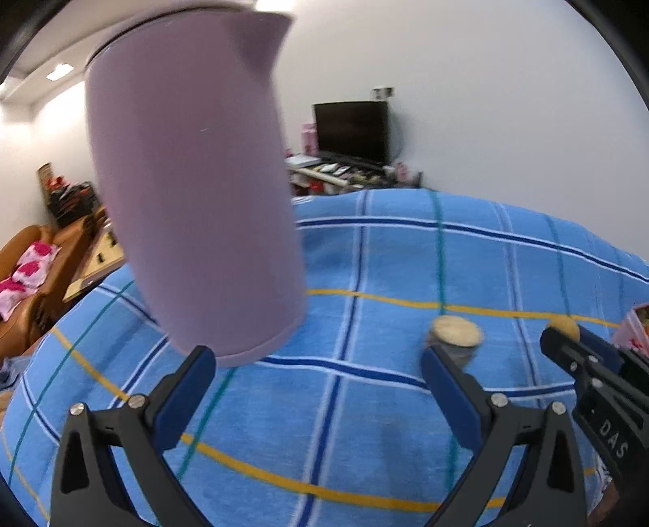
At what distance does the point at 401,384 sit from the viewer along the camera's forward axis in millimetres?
143

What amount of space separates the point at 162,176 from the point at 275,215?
70mm

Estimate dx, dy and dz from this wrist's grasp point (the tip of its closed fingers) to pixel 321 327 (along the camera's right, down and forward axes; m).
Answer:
(0.003, 0.004, 0.061)

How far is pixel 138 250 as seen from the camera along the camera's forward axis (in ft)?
0.375

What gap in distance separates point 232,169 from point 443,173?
60.37 inches

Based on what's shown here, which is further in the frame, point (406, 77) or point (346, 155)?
point (346, 155)

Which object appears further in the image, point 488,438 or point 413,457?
point 413,457

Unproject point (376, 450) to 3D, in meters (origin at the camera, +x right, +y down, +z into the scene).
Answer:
(0.032, 0.096, 0.111)

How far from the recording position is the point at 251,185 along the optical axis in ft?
0.393

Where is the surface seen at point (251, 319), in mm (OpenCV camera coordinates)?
(-43, 27, 154)

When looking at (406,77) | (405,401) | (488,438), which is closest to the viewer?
(488,438)

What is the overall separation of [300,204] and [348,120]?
1653 millimetres

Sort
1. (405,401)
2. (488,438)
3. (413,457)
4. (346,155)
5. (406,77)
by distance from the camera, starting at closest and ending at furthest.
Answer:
1. (488,438)
2. (413,457)
3. (405,401)
4. (406,77)
5. (346,155)

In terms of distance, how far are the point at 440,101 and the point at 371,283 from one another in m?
1.467

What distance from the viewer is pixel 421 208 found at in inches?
8.98

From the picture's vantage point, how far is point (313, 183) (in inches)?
75.83

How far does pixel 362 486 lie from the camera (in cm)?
9.4

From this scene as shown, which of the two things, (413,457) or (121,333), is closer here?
(413,457)

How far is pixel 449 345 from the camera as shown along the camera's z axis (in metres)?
0.127

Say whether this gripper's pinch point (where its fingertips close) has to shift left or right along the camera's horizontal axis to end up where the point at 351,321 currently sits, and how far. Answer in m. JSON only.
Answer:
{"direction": "right", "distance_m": 0.026}

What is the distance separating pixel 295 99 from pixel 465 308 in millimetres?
2731

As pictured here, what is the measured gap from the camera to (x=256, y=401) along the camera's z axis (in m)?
0.143

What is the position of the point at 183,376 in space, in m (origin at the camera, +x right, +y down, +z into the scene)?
(-0.051, 0.038, 0.079)

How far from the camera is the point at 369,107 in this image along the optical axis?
1324 millimetres

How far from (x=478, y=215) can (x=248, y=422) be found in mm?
273

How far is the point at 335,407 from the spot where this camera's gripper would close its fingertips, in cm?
4.5

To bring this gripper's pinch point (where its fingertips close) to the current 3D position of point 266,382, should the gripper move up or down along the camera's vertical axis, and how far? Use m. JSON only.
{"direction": "down", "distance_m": 0.036}
